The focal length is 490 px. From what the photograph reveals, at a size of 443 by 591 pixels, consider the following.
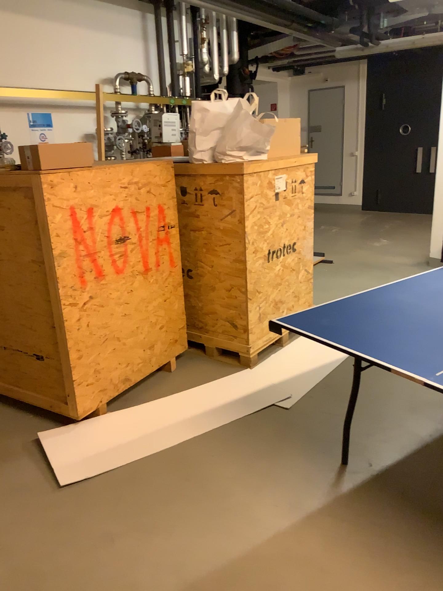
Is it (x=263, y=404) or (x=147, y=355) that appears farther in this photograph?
(x=147, y=355)

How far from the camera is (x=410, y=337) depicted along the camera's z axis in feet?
6.20

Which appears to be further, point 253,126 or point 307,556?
point 253,126

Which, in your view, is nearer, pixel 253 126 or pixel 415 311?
pixel 415 311

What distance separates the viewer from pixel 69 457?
2.46m

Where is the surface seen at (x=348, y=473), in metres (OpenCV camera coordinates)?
(0.60, 0.86, 2.29)

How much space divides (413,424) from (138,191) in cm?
200

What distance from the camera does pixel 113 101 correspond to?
4.72m

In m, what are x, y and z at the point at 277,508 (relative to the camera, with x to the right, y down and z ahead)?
(0.24, 0.93, 2.09)

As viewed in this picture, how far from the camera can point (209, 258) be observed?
11.0 ft

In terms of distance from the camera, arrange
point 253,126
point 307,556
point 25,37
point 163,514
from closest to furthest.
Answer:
point 307,556 → point 163,514 → point 253,126 → point 25,37

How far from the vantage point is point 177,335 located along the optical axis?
3.39 m

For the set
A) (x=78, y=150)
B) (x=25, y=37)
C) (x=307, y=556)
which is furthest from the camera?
(x=25, y=37)

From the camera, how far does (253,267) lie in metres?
3.29

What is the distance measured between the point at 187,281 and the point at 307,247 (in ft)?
3.27

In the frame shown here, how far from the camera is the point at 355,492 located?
2162mm

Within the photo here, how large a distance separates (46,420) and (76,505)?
0.85m

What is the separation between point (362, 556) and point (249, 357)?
1.71 meters

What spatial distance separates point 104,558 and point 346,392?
1724mm

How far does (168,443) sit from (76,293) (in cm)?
92

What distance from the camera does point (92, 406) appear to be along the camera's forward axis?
2811mm

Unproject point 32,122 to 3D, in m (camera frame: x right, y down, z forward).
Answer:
(-1.57, -1.39, 4.10)

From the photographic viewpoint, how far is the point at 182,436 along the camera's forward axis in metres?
2.62
